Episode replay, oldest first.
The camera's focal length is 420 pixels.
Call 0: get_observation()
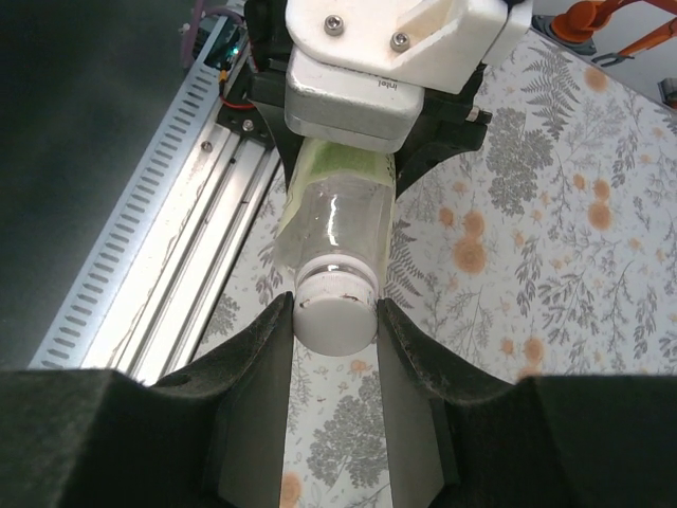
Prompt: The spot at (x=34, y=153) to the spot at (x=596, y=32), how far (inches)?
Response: Approximately 31.0 inches

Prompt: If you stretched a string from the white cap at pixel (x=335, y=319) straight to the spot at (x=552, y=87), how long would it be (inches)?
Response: Approximately 24.3 inches

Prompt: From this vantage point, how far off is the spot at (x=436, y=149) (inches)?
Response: Approximately 8.1 inches

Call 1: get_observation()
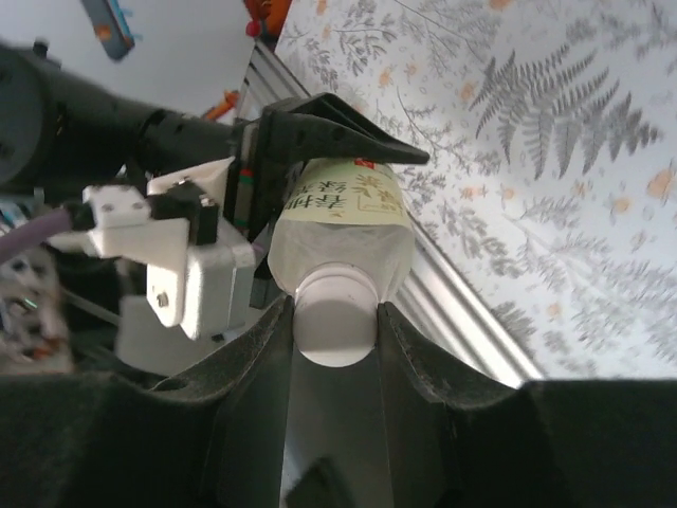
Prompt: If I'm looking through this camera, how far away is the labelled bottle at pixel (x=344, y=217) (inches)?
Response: Approximately 6.9 inches

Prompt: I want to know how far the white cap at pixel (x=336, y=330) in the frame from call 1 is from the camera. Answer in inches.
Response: Approximately 4.3 inches

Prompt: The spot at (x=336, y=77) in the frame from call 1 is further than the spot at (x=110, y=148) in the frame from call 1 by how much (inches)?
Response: Approximately 13.4 inches

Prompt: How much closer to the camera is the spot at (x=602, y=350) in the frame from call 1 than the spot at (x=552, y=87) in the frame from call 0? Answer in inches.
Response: 11.2 inches

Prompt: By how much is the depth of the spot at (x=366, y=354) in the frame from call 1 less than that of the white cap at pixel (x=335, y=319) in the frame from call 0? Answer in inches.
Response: 1.8 inches

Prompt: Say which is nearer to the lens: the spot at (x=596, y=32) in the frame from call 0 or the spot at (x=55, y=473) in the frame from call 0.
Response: The spot at (x=55, y=473) in the frame from call 0

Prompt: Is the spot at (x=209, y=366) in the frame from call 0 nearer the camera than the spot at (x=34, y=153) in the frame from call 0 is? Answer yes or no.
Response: Yes

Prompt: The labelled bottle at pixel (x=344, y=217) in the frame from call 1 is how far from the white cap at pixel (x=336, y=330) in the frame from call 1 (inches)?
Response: Approximately 3.0 inches

